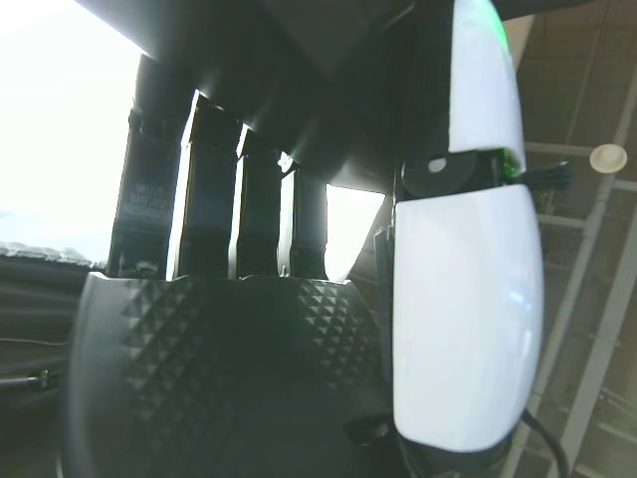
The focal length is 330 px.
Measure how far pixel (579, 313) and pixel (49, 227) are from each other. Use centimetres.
251.5 centimetres
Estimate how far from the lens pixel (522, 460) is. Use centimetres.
209.9 centimetres
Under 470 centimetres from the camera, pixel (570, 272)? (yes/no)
yes
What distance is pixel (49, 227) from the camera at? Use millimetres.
308 millimetres
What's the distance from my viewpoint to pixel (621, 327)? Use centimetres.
190.7 centimetres
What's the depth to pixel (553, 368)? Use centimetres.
204.9 centimetres
